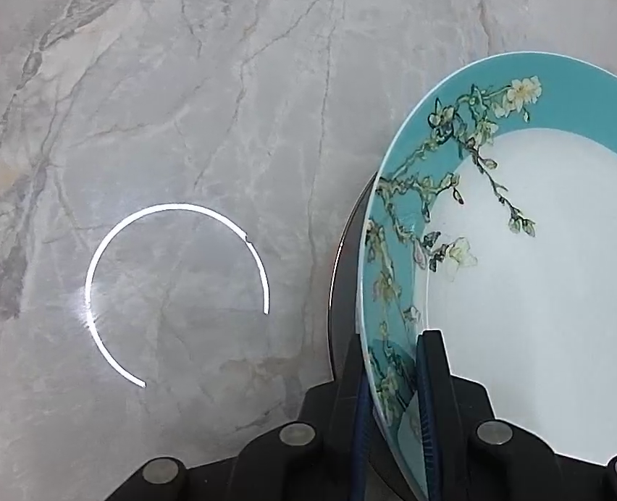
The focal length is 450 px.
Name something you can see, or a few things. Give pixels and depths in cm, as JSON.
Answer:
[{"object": "top plate", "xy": [562, 305], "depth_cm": 15.7}]

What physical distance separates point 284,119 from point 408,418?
0.150m

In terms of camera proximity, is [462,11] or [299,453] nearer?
[299,453]

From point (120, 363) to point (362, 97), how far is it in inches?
6.77

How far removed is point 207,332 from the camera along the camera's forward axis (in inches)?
7.16

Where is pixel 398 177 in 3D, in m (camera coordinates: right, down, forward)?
(0.027, -0.022, 0.134)

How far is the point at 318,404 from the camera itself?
91mm

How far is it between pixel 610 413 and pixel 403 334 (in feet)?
0.363

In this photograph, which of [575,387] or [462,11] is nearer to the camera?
[575,387]

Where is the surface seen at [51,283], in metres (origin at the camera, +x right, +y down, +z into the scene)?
(-0.114, 0.015, 0.171)

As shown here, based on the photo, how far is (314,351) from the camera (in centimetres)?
18.9

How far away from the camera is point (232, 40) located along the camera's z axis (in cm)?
21.1

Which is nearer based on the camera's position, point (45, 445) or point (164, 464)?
point (164, 464)

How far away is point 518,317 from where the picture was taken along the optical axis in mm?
153

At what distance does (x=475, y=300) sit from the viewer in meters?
0.151

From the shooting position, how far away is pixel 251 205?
0.645 feet

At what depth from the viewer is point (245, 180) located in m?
0.198

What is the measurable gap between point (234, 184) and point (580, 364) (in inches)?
6.65
